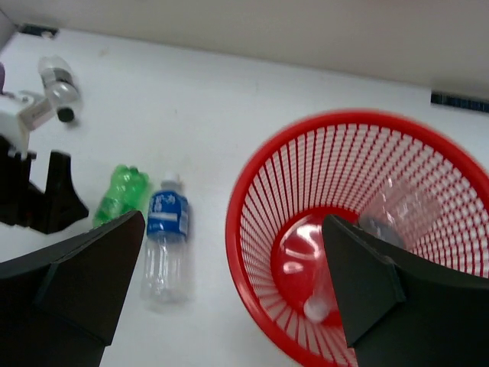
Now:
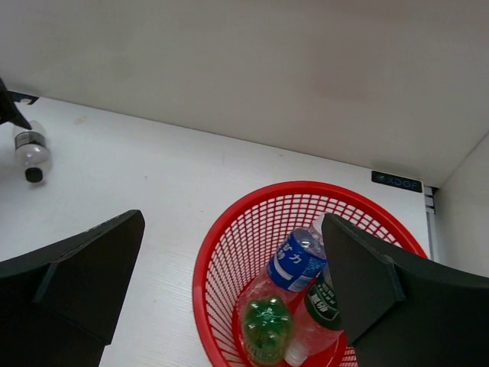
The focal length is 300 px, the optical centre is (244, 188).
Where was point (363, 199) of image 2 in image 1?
[421, 128]
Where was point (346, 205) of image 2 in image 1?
[401, 134]
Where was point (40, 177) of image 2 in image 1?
[71, 117]
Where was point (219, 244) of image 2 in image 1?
[252, 185]
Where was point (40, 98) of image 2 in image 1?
[61, 30]
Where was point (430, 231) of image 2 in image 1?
out of view
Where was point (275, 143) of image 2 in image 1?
[316, 63]
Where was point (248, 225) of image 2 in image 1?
[284, 163]
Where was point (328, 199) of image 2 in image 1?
[378, 129]
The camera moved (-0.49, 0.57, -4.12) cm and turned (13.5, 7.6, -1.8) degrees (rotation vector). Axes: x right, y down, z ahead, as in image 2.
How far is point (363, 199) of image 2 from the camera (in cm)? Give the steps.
Match in image 1: (421, 128)
Lens distortion: small
Without the rotation = (421, 128) rotated by (-13.5, -7.6, 1.8) degrees = (369, 206)
Parallax in y = 206 - 199 = 7 px, too small to triangulate
Estimated depth ≈ 36.3 cm
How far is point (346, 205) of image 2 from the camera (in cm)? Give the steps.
Match in image 1: (401, 134)
Lens distortion: small
Without the rotation = (401, 134) rotated by (-13.5, -7.6, 1.8) degrees = (352, 210)
Parallax in x = 352 - 346 = 6 px, too small to triangulate
Estimated depth ≈ 37.8 cm
